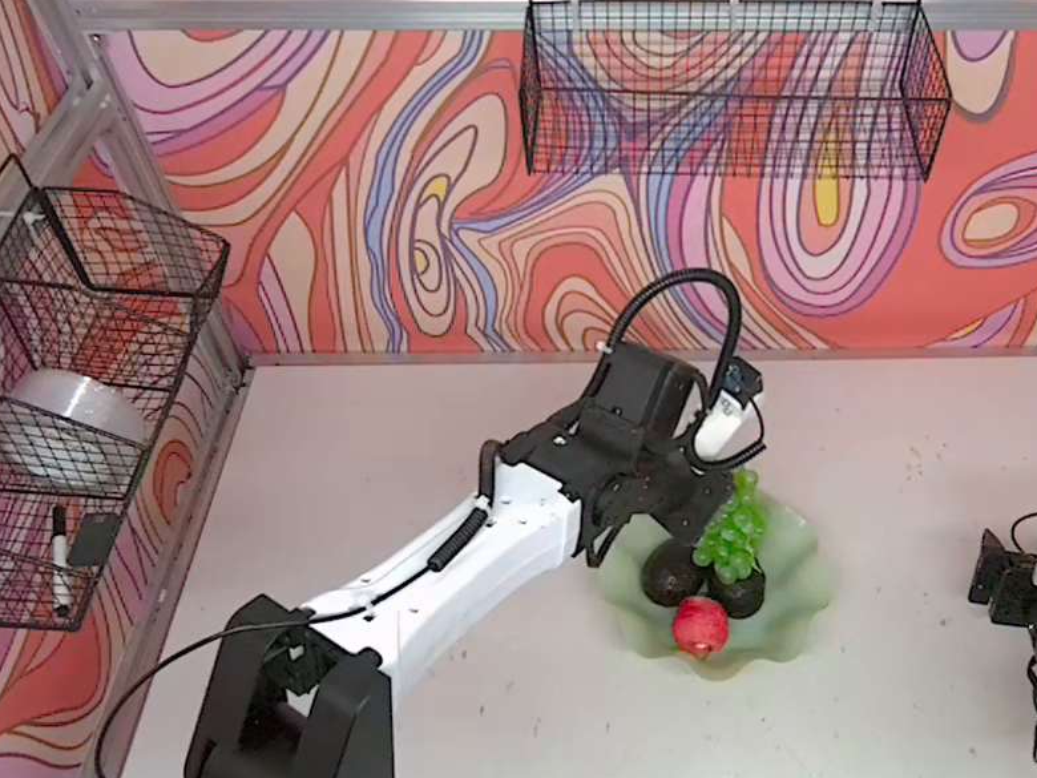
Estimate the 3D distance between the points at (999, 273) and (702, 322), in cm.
36.8
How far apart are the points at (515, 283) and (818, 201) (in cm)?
37.6
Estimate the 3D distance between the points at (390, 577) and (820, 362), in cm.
84.8
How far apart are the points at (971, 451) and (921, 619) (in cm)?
24.5
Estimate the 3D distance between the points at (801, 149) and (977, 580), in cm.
49.9
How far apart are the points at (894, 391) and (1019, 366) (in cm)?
19.8
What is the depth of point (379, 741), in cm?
48.8
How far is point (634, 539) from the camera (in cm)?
100.7
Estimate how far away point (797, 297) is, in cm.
121.9
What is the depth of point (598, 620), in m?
0.97
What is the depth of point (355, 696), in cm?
46.1
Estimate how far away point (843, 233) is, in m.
1.15
